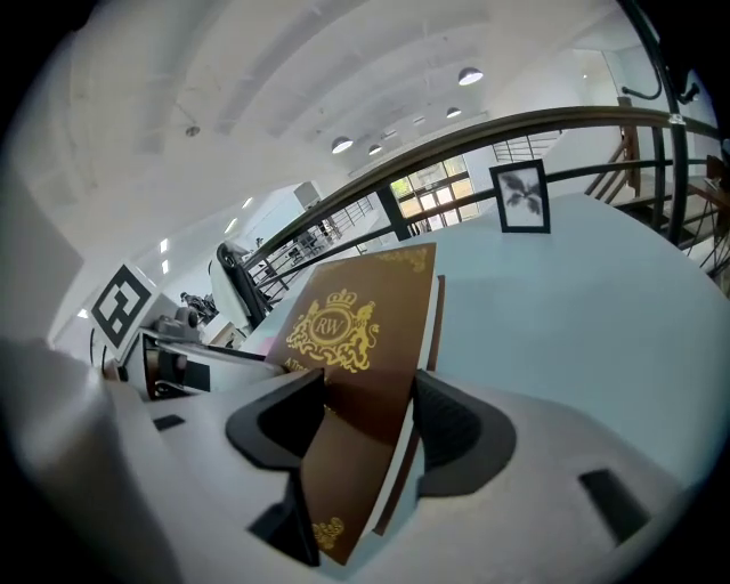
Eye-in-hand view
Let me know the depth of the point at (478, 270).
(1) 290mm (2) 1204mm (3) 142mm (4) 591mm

(1)

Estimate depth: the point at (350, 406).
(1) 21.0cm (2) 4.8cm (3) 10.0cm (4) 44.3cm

(3)

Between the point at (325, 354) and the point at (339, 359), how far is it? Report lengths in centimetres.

1.4cm

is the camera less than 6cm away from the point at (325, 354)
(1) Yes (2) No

(2)

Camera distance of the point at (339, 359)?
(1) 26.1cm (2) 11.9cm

(2)

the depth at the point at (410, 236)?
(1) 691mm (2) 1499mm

(1)

